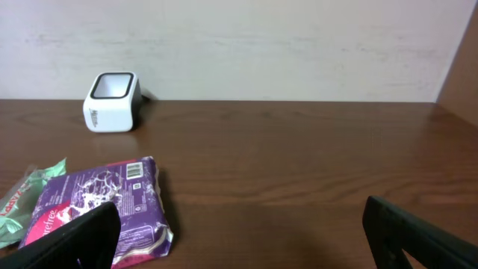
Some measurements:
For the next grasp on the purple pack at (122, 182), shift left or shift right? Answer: Left.
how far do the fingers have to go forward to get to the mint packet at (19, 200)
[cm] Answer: Approximately 13.0 cm.
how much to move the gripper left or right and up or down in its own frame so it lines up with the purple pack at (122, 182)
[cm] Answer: 12.8 cm left, 8.9 cm down.
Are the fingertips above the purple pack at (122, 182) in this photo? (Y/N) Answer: N.
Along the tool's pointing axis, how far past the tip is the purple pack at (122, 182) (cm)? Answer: Approximately 14.7 cm.
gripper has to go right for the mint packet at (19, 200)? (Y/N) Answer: N.
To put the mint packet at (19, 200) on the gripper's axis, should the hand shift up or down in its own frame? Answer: Down.
